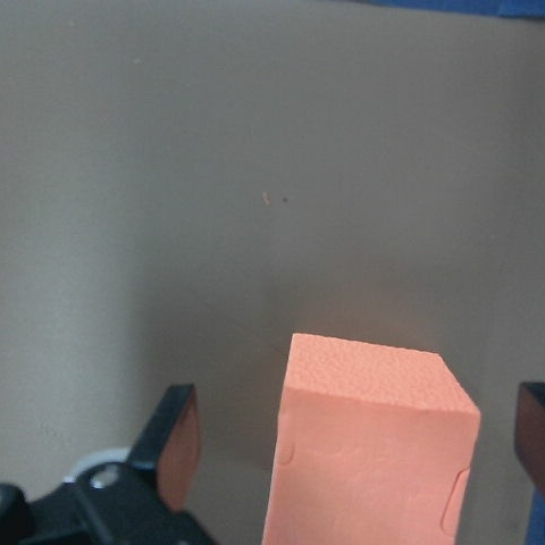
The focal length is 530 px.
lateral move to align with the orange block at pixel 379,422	7mm to the right
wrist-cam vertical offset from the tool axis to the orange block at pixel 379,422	5mm down
